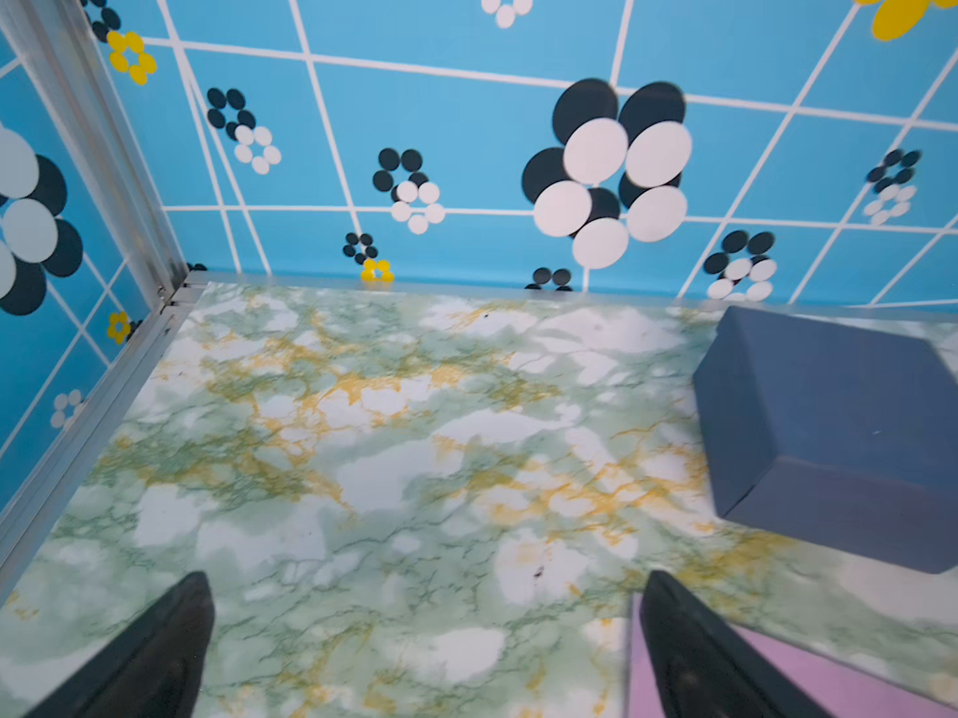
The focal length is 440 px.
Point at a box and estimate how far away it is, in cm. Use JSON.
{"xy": [859, 460], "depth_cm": 24.7}
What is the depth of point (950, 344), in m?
0.417
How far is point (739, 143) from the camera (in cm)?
39.2
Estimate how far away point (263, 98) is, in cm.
38.9
